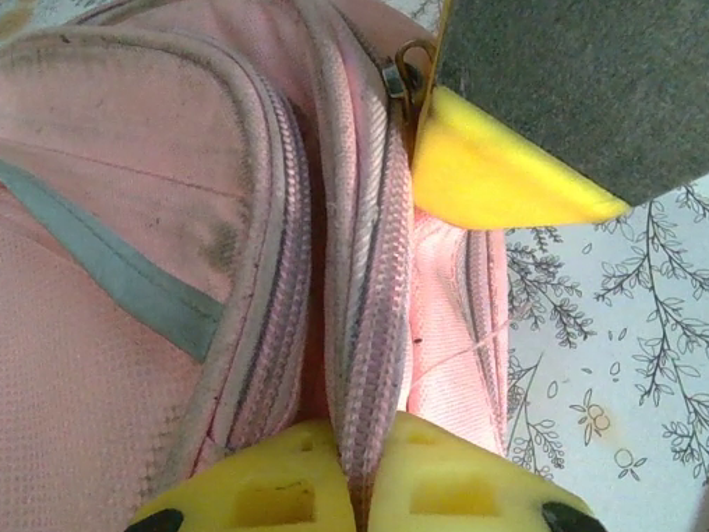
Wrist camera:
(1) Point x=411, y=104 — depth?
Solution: ~3.5 in
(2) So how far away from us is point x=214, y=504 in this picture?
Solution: ~2.6 in
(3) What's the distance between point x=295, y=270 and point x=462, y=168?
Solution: ~1.2 in
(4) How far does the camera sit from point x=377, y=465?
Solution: ~2.9 in
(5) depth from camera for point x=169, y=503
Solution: ~2.6 in
